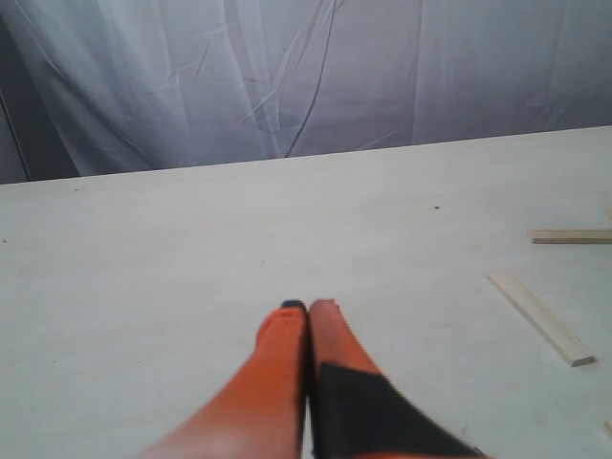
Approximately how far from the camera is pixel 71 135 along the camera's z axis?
920mm

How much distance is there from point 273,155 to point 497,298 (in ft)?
1.73

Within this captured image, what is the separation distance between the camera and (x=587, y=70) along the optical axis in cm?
84.0

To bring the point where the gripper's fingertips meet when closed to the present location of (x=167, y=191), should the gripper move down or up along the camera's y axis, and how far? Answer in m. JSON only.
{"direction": "up", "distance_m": 0.054}

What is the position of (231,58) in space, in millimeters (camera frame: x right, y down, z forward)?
(-117, -241, 760)

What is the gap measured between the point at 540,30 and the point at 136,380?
79.9cm

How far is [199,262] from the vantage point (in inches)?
18.68

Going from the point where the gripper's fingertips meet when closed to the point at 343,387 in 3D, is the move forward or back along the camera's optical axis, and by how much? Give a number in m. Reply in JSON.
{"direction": "back", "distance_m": 0.042}

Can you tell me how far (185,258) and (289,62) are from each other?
42.3 centimetres

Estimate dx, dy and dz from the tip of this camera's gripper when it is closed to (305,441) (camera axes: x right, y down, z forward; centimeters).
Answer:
(-0.1, 10.7, 16.3)

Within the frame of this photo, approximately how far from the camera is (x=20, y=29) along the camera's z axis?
75.5cm

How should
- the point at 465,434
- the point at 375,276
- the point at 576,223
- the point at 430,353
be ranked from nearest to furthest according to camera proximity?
the point at 465,434, the point at 430,353, the point at 375,276, the point at 576,223

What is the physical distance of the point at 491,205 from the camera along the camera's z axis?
1.844 feet

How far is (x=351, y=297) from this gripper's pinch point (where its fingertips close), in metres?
0.31

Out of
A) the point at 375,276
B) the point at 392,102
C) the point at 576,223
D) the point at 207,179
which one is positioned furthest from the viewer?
the point at 392,102

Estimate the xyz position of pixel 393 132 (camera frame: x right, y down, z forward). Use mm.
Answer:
(163, -139, 861)

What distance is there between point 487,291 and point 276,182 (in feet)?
1.02

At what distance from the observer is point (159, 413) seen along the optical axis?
12.64 inches

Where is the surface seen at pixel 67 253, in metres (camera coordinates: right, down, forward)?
(-0.247, 0.048, 0.495)

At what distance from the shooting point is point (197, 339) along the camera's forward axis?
14.97 inches

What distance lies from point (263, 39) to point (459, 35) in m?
0.32

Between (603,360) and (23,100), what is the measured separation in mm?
943

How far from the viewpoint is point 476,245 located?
0.49 meters

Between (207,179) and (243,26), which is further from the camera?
(243,26)

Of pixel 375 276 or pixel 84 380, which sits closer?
pixel 84 380

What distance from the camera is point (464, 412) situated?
12.43 inches

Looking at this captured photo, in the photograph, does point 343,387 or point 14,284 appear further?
point 14,284
